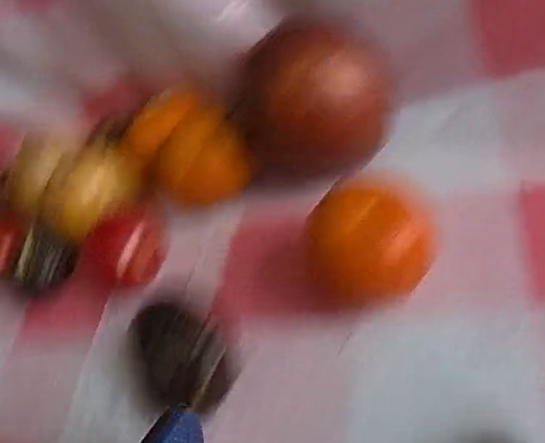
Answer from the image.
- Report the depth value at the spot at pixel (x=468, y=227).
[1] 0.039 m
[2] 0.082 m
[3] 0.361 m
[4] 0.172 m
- 4
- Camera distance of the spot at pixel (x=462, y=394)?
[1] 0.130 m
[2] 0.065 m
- 1
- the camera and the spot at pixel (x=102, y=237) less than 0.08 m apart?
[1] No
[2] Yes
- 1
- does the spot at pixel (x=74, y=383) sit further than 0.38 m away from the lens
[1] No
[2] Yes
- 1
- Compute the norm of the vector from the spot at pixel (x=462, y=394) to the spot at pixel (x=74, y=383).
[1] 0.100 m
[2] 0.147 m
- 2
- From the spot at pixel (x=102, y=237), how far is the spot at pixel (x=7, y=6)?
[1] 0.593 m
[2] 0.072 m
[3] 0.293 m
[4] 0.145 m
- 4
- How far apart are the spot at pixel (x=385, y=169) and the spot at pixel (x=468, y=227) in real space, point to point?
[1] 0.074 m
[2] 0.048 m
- 2
